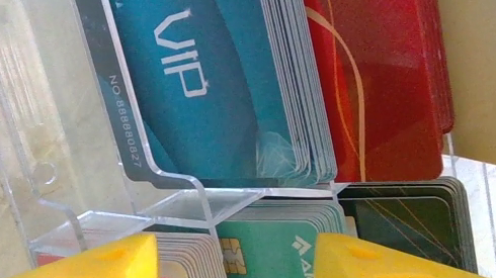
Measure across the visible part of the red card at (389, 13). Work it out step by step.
True size ≈ 2.9 cm
Edge pixels: (310, 26), (436, 6)
Size in the image = √((436 - 310)² + (26 - 6)²) = 128 px
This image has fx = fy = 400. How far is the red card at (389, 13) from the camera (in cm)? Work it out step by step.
Depth = focal length · true size / size in the image = 400 · 2.9 / 128 = 9.1 cm
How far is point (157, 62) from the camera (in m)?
0.100
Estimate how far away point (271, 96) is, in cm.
8.9
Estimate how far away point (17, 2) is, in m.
0.121
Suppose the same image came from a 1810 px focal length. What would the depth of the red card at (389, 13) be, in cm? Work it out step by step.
Depth = focal length · true size / size in the image = 1810 · 2.9 / 128 = 41.0 cm
